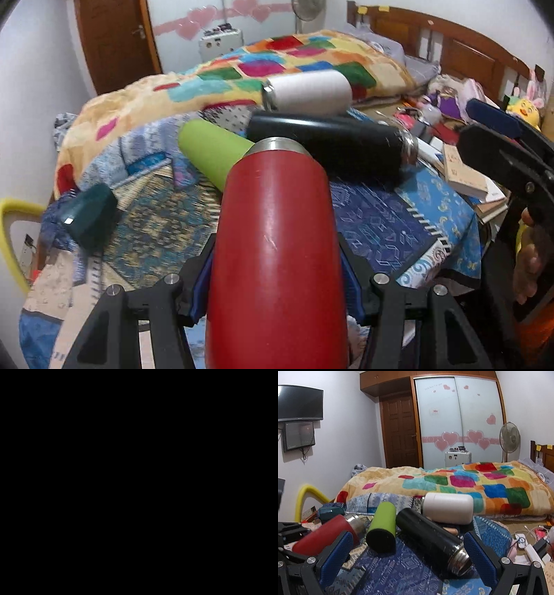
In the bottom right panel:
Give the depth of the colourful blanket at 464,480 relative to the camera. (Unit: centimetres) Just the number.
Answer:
79.6
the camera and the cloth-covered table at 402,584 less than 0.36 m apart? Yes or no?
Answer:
yes
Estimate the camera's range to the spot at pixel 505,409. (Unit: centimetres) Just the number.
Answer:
160.6
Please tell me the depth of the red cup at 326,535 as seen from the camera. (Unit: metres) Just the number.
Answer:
0.136
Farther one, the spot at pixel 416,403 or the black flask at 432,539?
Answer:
spot at pixel 416,403
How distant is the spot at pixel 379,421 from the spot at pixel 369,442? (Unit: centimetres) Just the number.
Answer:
67.8
